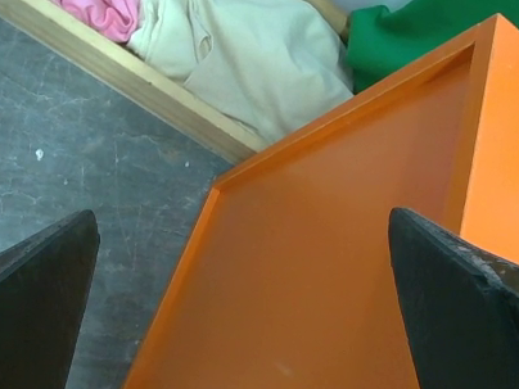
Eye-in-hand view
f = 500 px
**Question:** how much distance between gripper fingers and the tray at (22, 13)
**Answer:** 40.0cm

